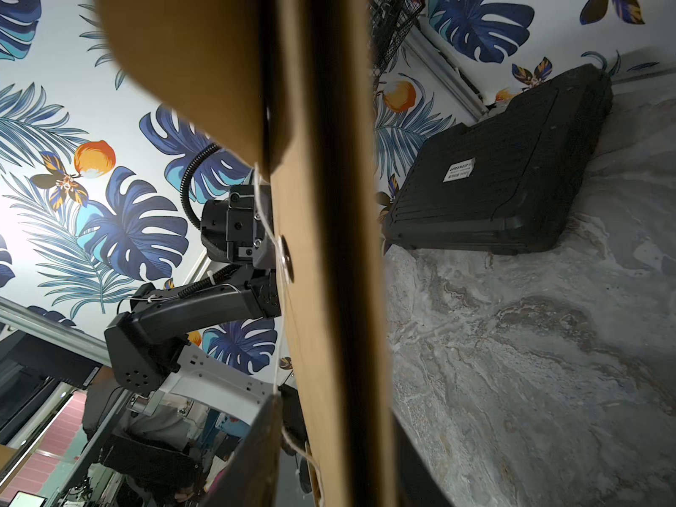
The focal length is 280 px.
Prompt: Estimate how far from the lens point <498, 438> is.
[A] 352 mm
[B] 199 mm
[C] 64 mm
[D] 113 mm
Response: A

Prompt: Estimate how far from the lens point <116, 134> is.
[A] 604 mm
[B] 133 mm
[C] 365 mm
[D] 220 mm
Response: A

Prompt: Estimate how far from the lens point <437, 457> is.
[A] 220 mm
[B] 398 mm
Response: B

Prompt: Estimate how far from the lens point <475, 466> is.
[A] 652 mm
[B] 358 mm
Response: B

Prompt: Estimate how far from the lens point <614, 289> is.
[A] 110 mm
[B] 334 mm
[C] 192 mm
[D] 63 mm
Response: B

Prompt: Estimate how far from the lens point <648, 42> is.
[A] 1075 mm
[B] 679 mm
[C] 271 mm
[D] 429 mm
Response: D

